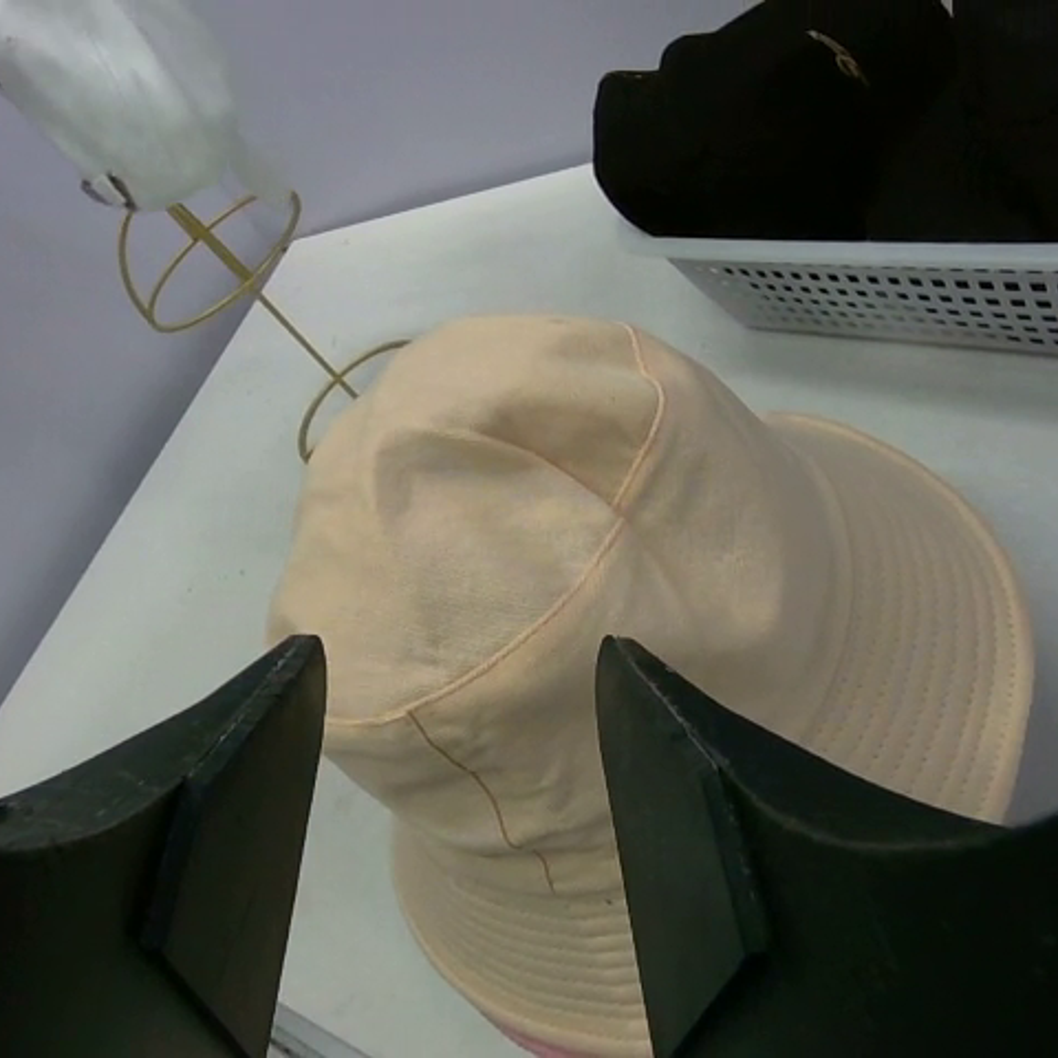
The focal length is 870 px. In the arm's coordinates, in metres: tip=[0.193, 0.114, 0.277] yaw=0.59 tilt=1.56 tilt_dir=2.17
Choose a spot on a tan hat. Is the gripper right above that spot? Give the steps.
Tan hat: at (545, 486)
Going straight down, the gripper lands at: (850, 965)
Error right in the image ≈ -0.004 m
Error up in the image ≈ 0.077 m
Image right, in the arm's axes = (cos(yaw), sin(yaw)) = (cos(0.59), sin(0.59)) = (0.831, 0.556)
Image up, in the arm's axes = (-sin(yaw), cos(yaw)) = (-0.556, 0.831)
Move = error right * image right + error up * image up = -0.004 * (0.831, 0.556) + 0.077 * (-0.556, 0.831) = (-0.046, 0.062) m
Goal = tip + move = (0.193, 0.114) + (-0.046, 0.062) = (0.147, 0.176) m
Distance to move = sqrt((-0.046)^2 + 0.062^2) = 0.077 m
Lined up (within 0.02 m)? 0.077 >= 0.02, so no
